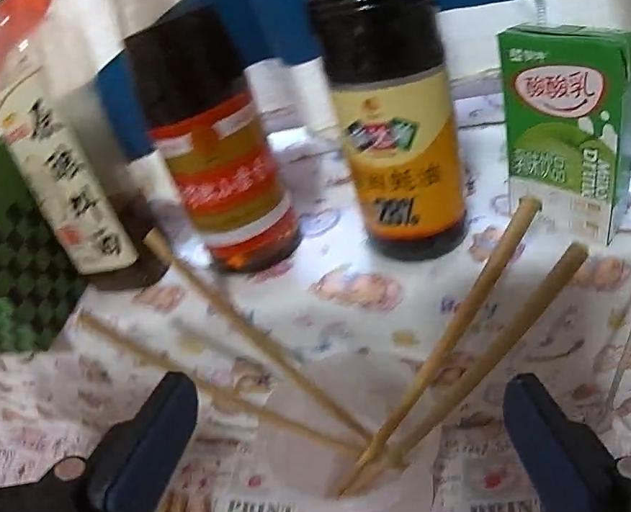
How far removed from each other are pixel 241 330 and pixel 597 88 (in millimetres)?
219

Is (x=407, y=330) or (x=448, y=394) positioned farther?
(x=407, y=330)

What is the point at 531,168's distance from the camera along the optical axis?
0.21 meters

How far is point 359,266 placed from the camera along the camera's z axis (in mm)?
240

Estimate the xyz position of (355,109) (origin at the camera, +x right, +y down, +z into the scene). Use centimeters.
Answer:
(1.7, -6.4, 18.5)

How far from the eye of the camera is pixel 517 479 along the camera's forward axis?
0.806 feet

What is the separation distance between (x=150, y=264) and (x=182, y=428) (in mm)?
200

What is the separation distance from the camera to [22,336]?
259 millimetres

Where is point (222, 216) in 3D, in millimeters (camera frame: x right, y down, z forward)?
(-51, -22, 239)

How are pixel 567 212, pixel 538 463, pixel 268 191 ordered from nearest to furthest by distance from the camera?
pixel 538 463
pixel 567 212
pixel 268 191

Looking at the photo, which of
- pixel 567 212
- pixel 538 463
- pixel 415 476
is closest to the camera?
pixel 538 463

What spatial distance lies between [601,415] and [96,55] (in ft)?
1.34

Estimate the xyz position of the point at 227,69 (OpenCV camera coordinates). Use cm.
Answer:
(-4.6, -9.4, 20.7)

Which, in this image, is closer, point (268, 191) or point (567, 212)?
point (567, 212)

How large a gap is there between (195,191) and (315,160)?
10.8cm

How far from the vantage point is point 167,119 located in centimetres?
20.8

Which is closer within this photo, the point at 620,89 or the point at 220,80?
the point at 620,89

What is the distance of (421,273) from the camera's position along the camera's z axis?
8.79 inches

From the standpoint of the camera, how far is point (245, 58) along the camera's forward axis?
0.23 m

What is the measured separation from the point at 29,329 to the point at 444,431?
0.30m

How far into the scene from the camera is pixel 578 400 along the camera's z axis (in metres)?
0.26

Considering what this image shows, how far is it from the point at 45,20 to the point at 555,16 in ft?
0.94

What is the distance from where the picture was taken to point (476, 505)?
0.24 m
